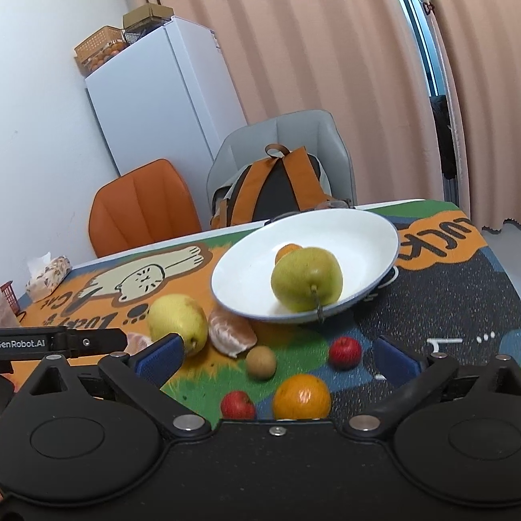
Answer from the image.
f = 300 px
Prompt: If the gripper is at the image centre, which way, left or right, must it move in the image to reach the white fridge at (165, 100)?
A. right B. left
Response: B. left

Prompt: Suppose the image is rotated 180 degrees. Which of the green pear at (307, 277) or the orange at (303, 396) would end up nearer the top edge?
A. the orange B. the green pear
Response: A. the orange

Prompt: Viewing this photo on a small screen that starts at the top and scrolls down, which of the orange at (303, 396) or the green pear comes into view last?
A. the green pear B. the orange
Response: B. the orange

